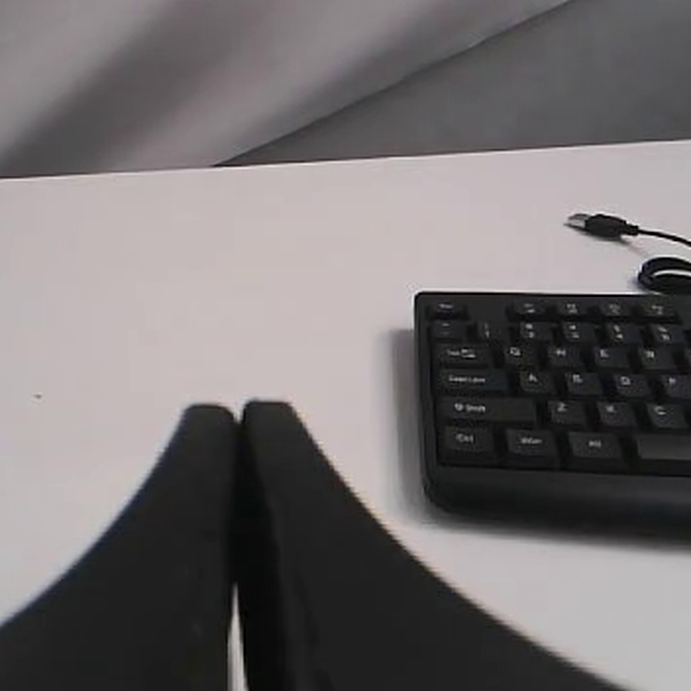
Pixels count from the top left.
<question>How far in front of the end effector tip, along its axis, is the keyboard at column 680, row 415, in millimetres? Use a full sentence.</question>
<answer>Along where the gripper points, the separation between its tips and the keyboard at column 680, row 415 is 228 millimetres.</answer>
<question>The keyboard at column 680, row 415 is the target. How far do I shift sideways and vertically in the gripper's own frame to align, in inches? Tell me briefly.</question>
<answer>Move 6.7 inches right and 4.6 inches down.</answer>
